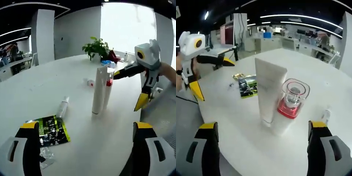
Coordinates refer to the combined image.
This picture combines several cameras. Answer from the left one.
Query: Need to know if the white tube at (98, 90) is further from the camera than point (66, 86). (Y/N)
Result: N
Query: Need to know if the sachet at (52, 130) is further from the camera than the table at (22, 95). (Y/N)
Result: N
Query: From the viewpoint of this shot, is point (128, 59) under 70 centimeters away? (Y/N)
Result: N
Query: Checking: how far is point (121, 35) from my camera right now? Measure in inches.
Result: 69.9 inches
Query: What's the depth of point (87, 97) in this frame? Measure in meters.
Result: 0.376 meters
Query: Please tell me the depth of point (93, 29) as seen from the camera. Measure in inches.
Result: 81.0 inches
